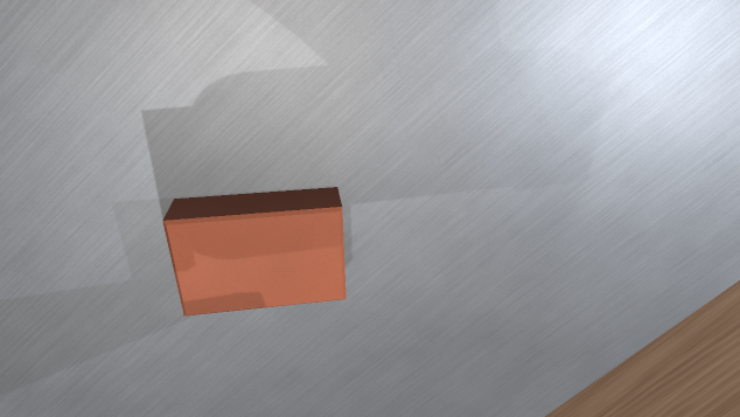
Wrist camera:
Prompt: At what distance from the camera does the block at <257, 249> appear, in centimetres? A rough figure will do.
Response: 15

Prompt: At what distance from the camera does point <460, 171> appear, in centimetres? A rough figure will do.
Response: 18

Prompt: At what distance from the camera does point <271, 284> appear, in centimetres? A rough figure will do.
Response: 16

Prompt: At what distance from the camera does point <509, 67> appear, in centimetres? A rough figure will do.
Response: 16

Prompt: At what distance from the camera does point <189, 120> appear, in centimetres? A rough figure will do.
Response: 15

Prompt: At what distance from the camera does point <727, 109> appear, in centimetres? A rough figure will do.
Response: 18

